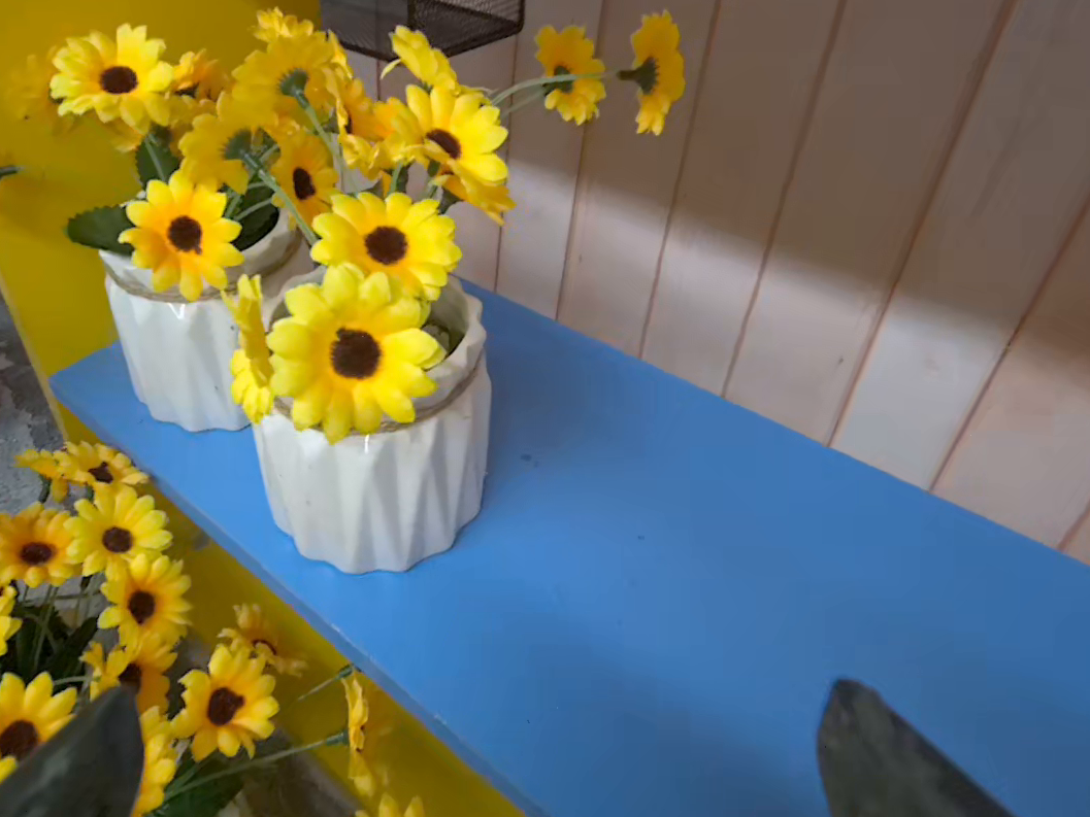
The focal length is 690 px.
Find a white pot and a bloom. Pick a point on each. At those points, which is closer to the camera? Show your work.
White pot: pixel (376, 501), depth ≈ 24.1 cm
Bloom: pixel (356, 350), depth ≈ 15.7 cm
Compare the depths: 15.7 < 24.1
Closer: bloom
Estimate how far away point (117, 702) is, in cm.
9.0
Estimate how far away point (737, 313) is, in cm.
50.4
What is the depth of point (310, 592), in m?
0.260
